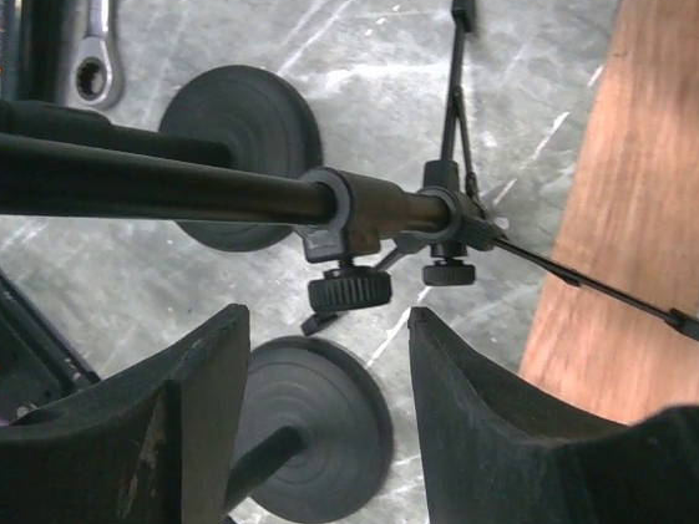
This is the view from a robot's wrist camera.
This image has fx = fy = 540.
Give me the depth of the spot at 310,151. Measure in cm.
~30.0 centimeters
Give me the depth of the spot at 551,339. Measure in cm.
~26.0 centimeters
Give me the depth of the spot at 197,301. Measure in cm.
~34.9 centimeters
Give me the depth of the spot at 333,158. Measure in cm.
~30.5 centimeters
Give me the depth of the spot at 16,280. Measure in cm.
~40.9 centimeters
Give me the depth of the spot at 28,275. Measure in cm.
~40.4 centimeters
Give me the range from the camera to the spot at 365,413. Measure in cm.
~29.8 centimeters
